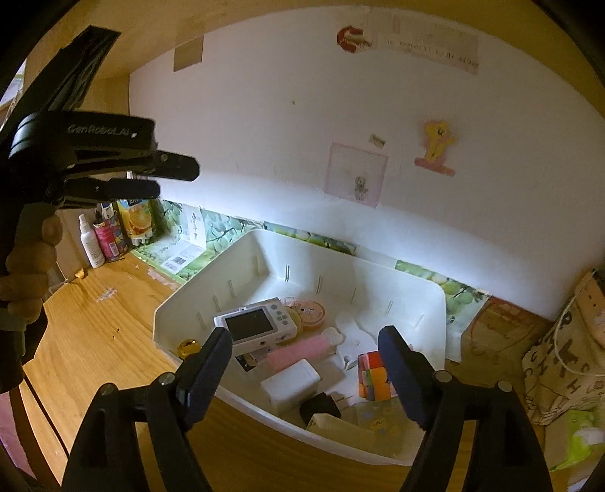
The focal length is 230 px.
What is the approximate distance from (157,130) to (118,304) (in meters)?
0.357

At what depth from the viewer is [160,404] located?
56 millimetres

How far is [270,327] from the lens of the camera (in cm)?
26.0

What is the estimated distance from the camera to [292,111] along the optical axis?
9.90 inches

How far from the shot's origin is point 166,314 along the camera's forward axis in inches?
9.39

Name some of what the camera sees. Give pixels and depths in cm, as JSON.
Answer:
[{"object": "pink cylinder", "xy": [298, 354], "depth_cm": 24.9}, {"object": "white block", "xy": [291, 383], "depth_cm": 21.2}, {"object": "multicoloured cube", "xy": [374, 374], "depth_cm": 21.5}, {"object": "white bin", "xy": [434, 302], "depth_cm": 28.8}, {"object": "cream box", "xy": [340, 430], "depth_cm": 16.9}]

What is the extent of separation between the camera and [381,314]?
1.149 ft

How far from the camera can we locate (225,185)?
359 mm

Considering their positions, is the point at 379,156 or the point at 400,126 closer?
the point at 400,126

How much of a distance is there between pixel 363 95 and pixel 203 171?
29.3 centimetres

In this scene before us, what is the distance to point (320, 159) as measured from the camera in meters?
0.276

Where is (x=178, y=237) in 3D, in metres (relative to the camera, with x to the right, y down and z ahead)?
(-0.305, -0.070, 0.497)

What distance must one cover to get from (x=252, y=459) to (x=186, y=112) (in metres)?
0.517

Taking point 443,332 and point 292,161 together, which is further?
point 292,161

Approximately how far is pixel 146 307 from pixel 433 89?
1.689 feet

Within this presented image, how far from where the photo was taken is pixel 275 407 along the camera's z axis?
0.659 ft

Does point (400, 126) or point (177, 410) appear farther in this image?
point (400, 126)

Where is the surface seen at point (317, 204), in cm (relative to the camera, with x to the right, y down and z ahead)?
(1.6, -8.5, 31.4)
